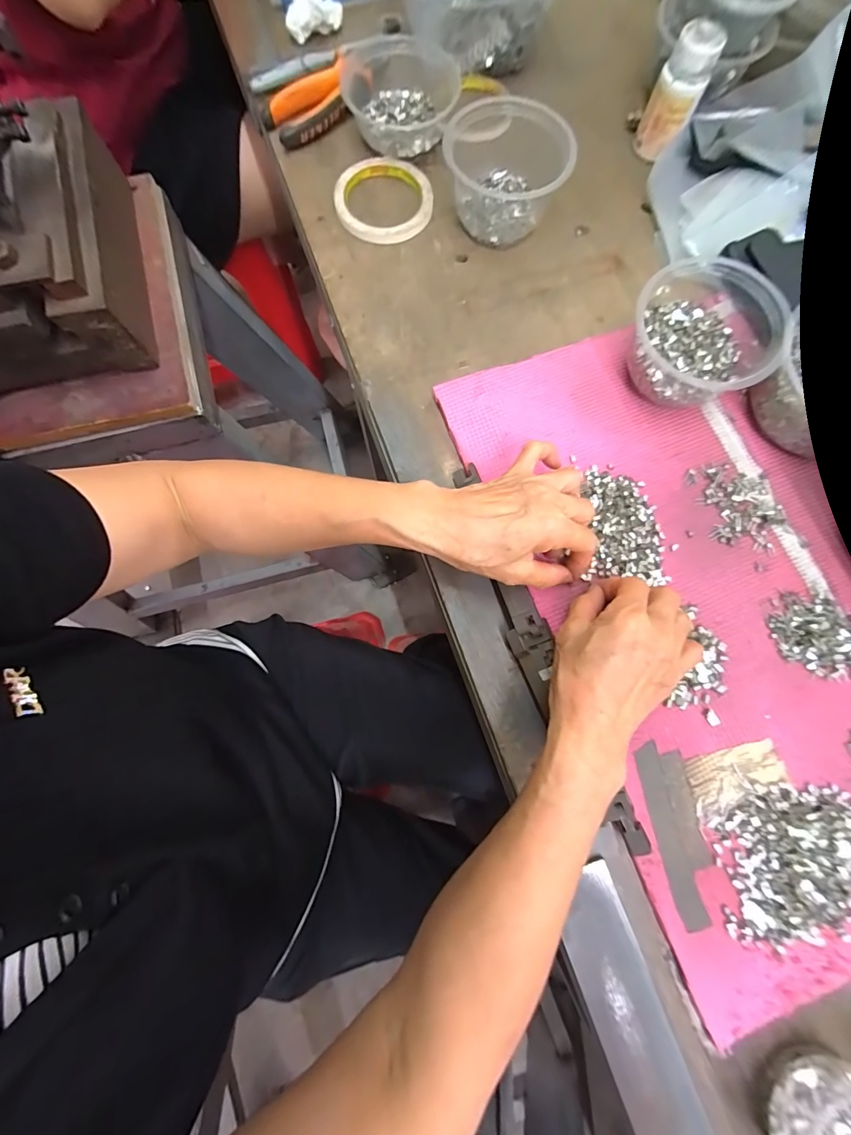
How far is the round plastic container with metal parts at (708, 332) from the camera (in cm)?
35.0
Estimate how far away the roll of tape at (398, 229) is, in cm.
41.8
